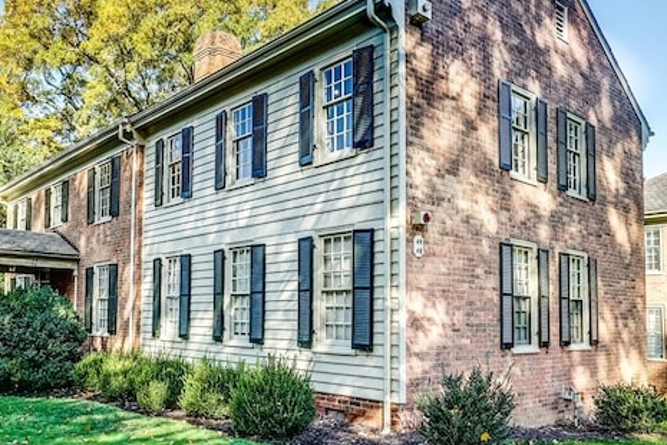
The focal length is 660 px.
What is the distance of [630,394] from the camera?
1109 centimetres

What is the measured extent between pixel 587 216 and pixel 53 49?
23499 millimetres

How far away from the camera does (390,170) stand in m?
9.19

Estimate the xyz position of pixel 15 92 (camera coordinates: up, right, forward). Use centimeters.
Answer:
(585, -1434, 2886)

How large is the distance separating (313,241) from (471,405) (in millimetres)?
3773

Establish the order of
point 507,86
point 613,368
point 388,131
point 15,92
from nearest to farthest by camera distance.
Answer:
point 388,131, point 507,86, point 613,368, point 15,92

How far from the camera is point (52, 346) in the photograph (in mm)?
13090

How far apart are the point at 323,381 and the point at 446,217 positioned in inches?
120

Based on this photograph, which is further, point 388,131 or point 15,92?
point 15,92

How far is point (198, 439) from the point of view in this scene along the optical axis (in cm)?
801

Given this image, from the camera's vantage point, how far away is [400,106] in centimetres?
915

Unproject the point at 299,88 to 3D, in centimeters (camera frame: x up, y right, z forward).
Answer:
(223, -58, 1090)

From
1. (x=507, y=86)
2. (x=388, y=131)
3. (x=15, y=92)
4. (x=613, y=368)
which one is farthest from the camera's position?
(x=15, y=92)

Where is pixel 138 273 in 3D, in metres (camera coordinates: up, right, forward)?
(-1.23, -4.71, 15.73)

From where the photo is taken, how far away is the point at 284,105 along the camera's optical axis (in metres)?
11.3

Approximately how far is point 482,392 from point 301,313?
347 centimetres

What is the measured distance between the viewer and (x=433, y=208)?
9.45 meters

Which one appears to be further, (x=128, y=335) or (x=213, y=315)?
(x=128, y=335)

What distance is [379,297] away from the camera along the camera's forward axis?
9.12m

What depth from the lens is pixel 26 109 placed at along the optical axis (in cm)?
2993

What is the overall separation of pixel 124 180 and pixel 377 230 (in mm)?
9519

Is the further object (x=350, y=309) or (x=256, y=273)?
(x=256, y=273)

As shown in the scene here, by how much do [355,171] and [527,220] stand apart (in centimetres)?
347
